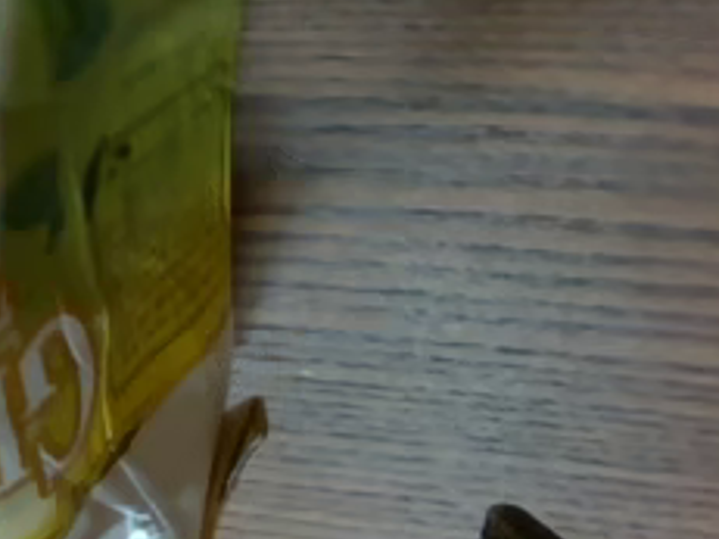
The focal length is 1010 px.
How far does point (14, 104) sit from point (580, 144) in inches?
3.06

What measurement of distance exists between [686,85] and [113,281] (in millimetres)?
72

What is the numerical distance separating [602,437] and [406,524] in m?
0.034

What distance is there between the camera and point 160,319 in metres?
0.110

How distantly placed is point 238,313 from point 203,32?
5.1 centimetres

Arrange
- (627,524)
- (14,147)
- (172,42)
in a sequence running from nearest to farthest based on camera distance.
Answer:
(14,147) → (172,42) → (627,524)

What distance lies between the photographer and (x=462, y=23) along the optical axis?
12.2 centimetres

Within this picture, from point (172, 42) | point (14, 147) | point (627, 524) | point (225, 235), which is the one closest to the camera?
point (14, 147)

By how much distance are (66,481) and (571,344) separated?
0.249 ft

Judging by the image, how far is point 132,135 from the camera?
3.75 inches

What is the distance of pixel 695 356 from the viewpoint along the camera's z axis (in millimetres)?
147

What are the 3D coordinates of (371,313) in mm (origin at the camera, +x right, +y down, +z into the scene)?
(1, 6, 146)

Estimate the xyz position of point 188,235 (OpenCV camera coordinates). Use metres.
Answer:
(-0.020, -0.004, 0.114)

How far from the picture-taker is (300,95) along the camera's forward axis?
128 millimetres

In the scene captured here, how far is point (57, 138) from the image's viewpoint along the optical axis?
8.1 centimetres

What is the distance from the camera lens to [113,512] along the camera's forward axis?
4.26 inches

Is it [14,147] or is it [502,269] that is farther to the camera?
[502,269]

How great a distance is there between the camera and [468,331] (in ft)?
0.480

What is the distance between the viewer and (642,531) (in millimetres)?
165

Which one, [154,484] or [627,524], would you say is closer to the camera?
[154,484]

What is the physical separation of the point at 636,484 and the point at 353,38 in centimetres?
8.1

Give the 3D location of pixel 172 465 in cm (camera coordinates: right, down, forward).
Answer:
(-2.2, 2.3, 11.7)

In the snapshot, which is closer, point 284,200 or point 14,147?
point 14,147
